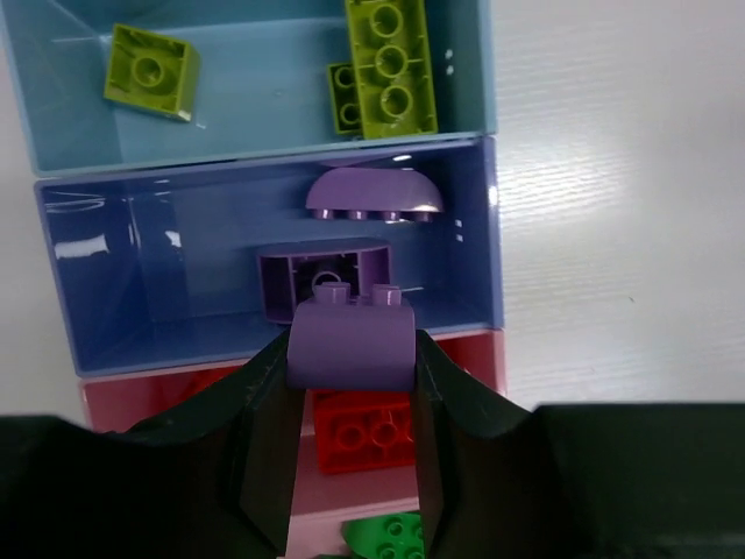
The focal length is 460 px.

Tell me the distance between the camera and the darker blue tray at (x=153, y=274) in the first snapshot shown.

23.3 cm

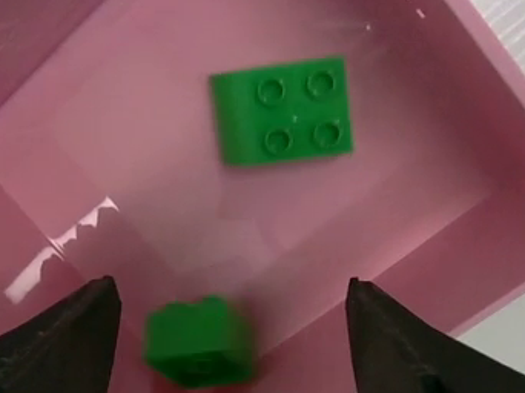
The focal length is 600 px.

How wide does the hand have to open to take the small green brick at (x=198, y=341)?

4.4 cm

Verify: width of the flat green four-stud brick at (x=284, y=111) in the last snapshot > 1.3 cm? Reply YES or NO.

YES

